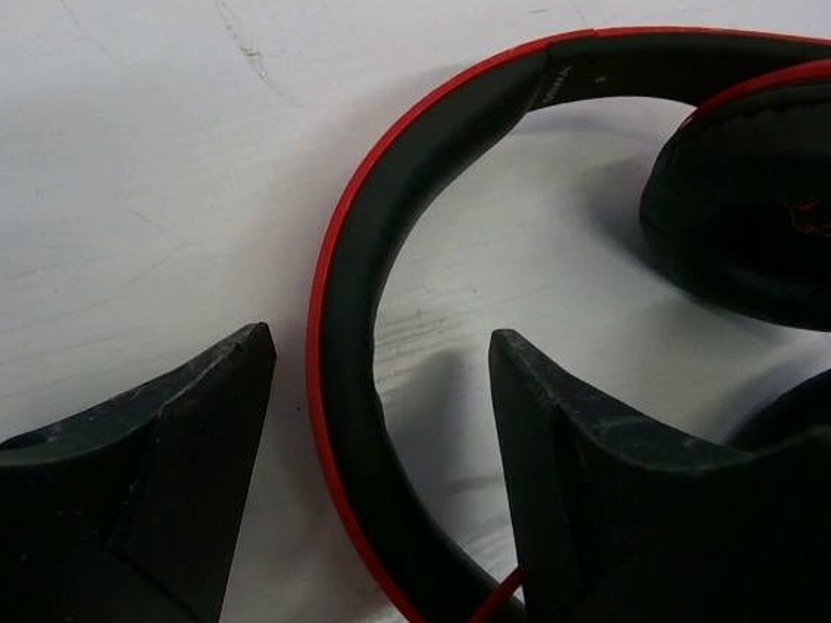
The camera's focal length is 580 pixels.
Q: To hide the black-padded earcup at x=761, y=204, which half of the photo should you cover, the left or right?
A: Right.
Q: Which half of the frame is the worse place to drop a tool that must not touch the black-padded headband, right or left?
A: Right.
